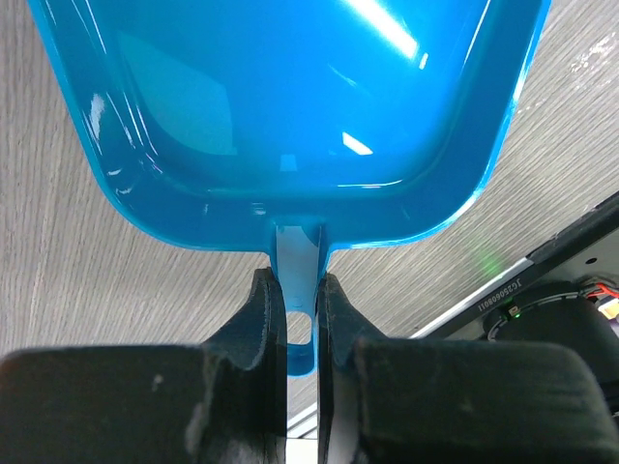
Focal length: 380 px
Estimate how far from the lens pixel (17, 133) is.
12.4 cm.
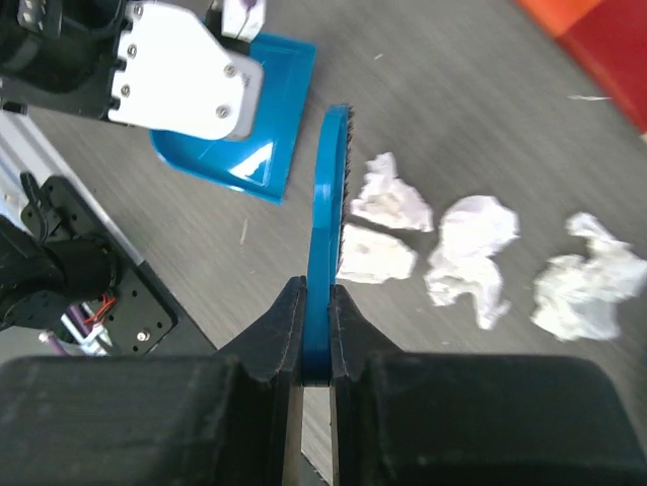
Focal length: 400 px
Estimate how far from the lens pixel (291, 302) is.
11.8 cm.
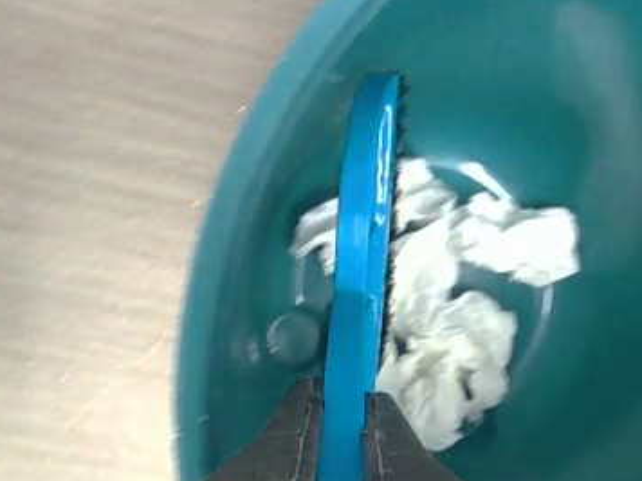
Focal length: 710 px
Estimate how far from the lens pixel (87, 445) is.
39.2 cm.
